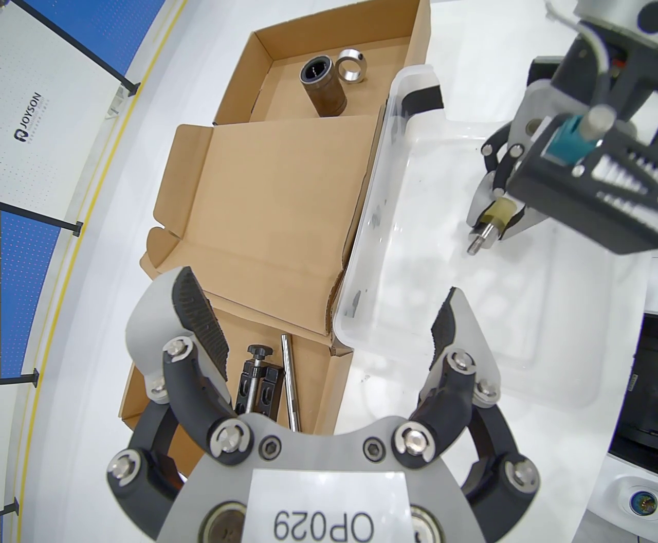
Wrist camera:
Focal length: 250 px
Operator: Estimate how far from the lens the spot at pixel column 579, row 160 is. Use centimeters.
Robot: 9.2 cm
Operator: Not the pixel distance, the real one: how far is the spot at pixel column 230, row 287 from the spot at pixel column 579, row 160, in centimeters?
Robot: 33.1 cm
Operator: How far does the spot at pixel column 107, row 331 lie from the point of view of this shot, in centimeters?
Robot: 167.2 cm
Operator: What's the distance to the spot at pixel column 230, row 287 from the camera position, in centimeters?
Robot: 32.8 cm
Operator: Compare the spot at pixel column 384, row 139 with the spot at pixel column 209, row 130: which one is closer to the camera?
Robot: the spot at pixel column 384, row 139
Operator: Not the pixel distance, the real one: how far is the spot at pixel column 384, row 139 from the spot at pixel column 107, row 331, in centimeters?
Robot: 216.9 cm
